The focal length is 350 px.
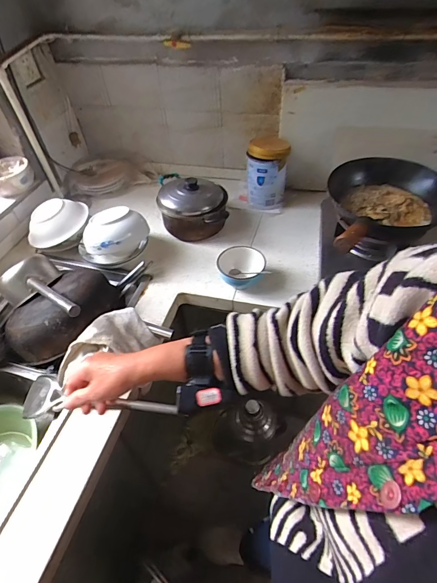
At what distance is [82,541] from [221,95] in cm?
145.9

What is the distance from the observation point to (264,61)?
0.96m

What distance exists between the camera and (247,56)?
97.2 cm

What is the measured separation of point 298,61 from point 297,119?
14.7cm

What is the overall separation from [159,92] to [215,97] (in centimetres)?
18.8

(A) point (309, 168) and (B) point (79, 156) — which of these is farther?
(B) point (79, 156)

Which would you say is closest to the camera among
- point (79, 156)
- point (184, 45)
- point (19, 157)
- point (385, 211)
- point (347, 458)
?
point (347, 458)

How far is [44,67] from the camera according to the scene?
1110 millimetres

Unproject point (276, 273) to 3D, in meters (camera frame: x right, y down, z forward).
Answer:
(0.157, -0.048, 0.934)

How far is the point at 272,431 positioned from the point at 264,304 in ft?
1.63

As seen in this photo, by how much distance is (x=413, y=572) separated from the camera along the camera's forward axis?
0.21 metres

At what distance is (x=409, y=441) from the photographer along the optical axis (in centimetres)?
21.9

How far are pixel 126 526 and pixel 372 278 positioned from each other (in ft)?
4.13

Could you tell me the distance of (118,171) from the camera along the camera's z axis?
1.28 m

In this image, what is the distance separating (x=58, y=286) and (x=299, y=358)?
67.7cm

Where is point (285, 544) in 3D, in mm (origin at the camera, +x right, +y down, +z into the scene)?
(71, 268, 367)

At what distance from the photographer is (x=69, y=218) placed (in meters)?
1.04

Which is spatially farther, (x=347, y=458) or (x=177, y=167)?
(x=177, y=167)

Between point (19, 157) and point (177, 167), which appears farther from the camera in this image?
point (177, 167)

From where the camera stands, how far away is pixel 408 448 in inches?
8.68

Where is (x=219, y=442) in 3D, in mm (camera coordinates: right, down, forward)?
(2, 490, 1130)

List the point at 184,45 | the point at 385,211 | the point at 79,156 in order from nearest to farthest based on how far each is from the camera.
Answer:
1. the point at 385,211
2. the point at 184,45
3. the point at 79,156

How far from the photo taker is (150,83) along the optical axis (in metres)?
1.11
